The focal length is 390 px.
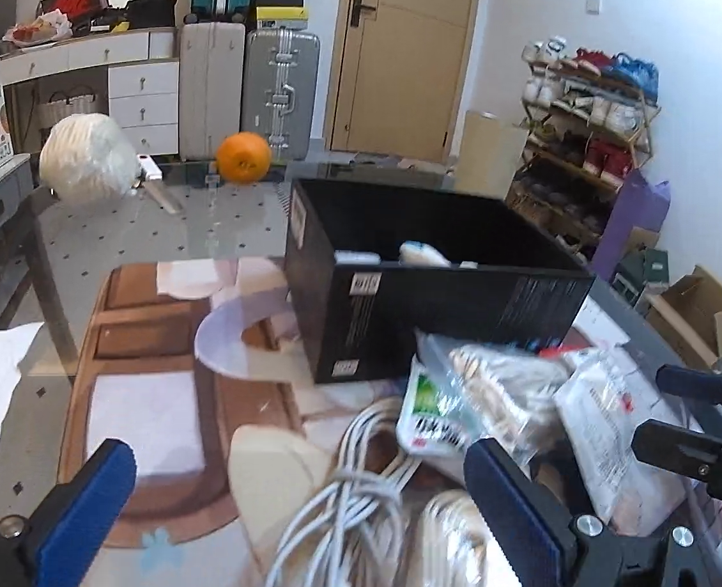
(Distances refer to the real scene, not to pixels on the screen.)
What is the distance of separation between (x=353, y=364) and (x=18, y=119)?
2433 mm

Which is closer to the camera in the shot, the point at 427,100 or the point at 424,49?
the point at 424,49

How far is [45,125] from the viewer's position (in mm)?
1378

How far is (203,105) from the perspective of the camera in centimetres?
159.7

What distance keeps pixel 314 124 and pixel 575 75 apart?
157.6 centimetres

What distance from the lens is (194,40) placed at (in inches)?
54.96

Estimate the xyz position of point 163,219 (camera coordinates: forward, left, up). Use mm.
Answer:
(340, 188, 75)

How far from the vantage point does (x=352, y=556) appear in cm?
12.9

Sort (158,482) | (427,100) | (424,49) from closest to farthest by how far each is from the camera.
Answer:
(158,482) → (424,49) → (427,100)

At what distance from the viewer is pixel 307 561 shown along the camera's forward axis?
0.124 meters

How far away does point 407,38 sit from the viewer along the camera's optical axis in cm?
213.6

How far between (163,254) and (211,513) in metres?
0.221

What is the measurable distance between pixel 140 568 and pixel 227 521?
0.041m

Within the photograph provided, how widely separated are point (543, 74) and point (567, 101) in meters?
0.245

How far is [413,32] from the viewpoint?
2125mm

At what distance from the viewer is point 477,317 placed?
8.21 inches

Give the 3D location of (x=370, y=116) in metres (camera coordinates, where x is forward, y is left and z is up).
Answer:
(2.402, -0.096, 1.158)

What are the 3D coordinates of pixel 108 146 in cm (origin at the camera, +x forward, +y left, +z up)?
(34.2, 26.6, 16.9)

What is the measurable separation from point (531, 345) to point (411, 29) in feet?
8.404

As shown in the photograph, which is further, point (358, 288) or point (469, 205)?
point (469, 205)

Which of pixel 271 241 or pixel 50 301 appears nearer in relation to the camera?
pixel 50 301

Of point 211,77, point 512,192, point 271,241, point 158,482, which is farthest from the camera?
point 512,192

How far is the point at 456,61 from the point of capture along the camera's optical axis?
232.1 cm
